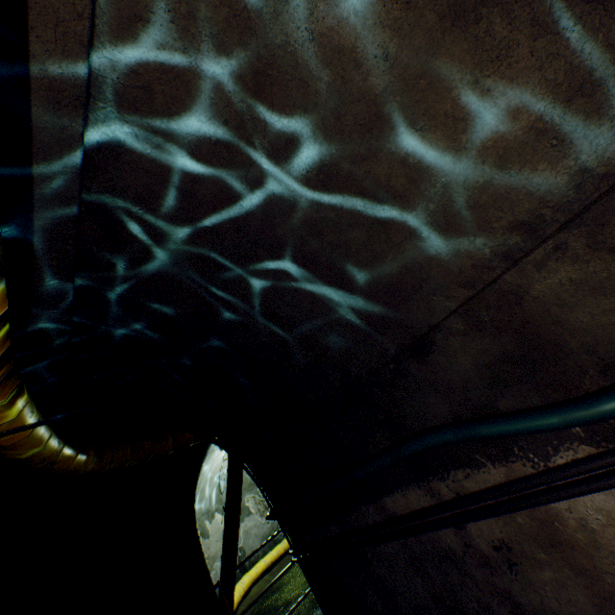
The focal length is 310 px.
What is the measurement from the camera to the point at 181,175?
189cm

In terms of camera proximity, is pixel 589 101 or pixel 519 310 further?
pixel 519 310

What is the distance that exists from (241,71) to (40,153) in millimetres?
1050

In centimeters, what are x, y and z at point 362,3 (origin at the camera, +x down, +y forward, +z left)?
(-139, 141, -25)

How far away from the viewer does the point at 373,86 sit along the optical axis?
5.28ft

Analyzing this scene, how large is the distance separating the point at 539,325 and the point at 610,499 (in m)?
1.03

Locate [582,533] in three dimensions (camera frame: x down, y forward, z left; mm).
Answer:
(1345, 1827, -1636)

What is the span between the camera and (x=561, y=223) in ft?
5.36

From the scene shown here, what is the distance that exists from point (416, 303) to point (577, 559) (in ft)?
5.93

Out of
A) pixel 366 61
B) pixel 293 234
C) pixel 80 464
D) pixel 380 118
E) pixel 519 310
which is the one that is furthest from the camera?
pixel 80 464

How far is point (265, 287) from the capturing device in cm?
256

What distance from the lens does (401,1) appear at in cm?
140

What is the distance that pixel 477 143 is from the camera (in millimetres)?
1653

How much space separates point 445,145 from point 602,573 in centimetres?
262

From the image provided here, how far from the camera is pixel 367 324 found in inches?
96.5

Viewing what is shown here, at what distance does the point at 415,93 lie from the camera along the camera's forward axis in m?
1.60

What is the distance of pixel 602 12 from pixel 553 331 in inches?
57.6

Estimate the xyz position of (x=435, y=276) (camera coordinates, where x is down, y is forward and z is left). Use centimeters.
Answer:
(-21, 206, -86)

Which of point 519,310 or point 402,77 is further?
point 519,310

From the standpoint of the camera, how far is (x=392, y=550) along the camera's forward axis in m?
2.82

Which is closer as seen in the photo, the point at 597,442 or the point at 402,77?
the point at 402,77

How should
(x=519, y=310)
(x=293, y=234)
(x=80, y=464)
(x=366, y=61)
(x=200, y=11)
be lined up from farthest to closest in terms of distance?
(x=80, y=464) → (x=293, y=234) → (x=519, y=310) → (x=366, y=61) → (x=200, y=11)

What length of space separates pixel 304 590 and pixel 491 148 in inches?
462
